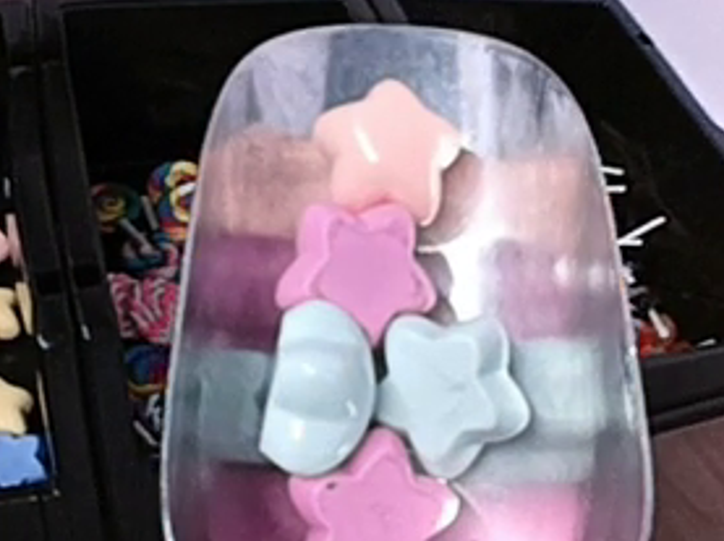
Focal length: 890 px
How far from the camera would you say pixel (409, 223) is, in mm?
118

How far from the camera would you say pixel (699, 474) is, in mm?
355

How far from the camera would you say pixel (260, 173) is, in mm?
120

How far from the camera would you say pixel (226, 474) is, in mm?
100

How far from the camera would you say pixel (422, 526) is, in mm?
101

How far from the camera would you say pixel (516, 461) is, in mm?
106

